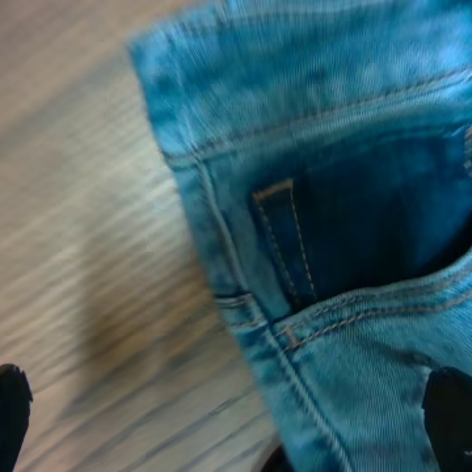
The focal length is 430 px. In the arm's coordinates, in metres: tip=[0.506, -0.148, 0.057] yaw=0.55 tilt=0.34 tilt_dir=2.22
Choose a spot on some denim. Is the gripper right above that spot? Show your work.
Denim: pixel (403, 139)
Going straight down, the gripper lands at: (231, 324)
Error right in the picture ≈ 0.054 m
Error up in the picture ≈ 0.061 m
Picture right, in the arm's axes = (cos(yaw), sin(yaw)) = (cos(0.55), sin(0.55)) = (0.853, 0.523)
Picture up, in the arm's axes = (-sin(yaw), cos(yaw)) = (-0.523, 0.853)
Move = error right × picture right + error up × picture up = 0.054 × (0.853, 0.523) + 0.061 × (-0.523, 0.853) = (0.014, 0.080) m
Target = tip + move = (0.506, -0.148) + (0.014, 0.080) = (0.520, -0.068) m
Distance to move = √(0.014² + 0.080²) = 0.081 m
Lined up (within 0.02 m)? 0.081 ≥ 0.02, so no
